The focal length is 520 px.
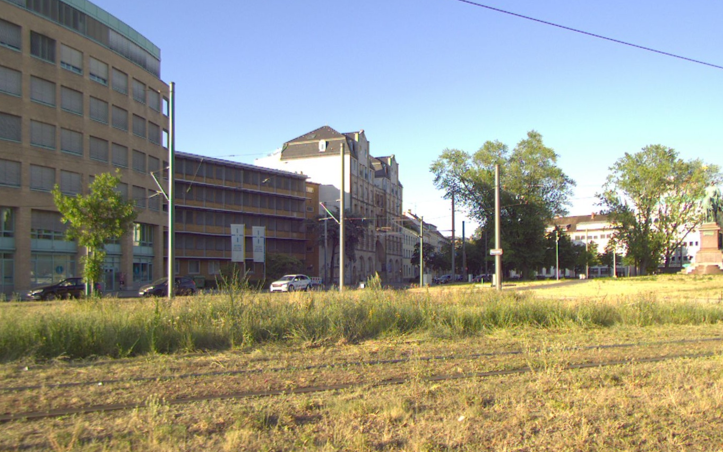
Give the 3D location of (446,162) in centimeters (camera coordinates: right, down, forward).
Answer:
(1211, -863, 7645)

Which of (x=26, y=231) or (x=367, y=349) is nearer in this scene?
(x=367, y=349)

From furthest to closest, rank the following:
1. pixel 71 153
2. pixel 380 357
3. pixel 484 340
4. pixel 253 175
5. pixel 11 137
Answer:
pixel 253 175, pixel 71 153, pixel 11 137, pixel 484 340, pixel 380 357

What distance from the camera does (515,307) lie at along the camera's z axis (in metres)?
12.7

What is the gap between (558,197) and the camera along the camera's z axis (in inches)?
3127

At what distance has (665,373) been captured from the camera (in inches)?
272

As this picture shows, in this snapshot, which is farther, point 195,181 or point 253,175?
point 253,175

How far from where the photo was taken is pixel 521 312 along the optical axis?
502 inches

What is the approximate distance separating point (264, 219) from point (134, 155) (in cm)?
2580

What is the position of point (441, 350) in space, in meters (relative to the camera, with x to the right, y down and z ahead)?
(1.39, 2.08, 9.07)

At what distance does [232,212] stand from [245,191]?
406cm

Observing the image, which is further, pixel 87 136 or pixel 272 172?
pixel 272 172

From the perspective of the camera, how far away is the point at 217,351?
8753mm

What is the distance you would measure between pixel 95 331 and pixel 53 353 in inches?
27.7

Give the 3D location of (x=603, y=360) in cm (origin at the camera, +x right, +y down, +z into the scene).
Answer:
(377, 201, 820)

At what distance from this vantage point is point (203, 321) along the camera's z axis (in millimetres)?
10074

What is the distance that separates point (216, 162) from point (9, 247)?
1296 inches

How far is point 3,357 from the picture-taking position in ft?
25.2

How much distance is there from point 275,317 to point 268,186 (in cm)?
6829

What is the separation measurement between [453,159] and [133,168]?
4219 cm

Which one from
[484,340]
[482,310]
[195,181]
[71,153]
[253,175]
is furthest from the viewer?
[253,175]

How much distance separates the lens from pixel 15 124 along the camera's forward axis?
41.4m

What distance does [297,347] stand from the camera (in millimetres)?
9120
